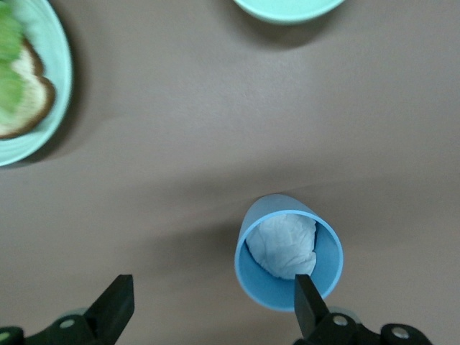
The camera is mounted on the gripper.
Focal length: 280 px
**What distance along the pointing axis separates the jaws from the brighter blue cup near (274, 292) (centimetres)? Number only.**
6.0

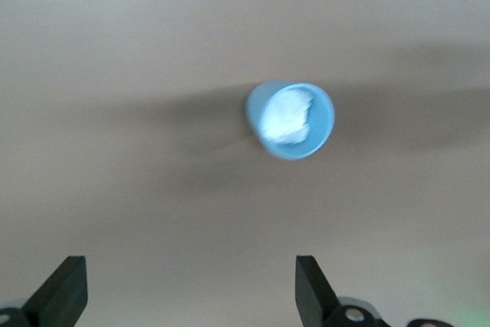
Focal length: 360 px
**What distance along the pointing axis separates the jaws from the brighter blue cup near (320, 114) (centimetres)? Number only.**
24.9

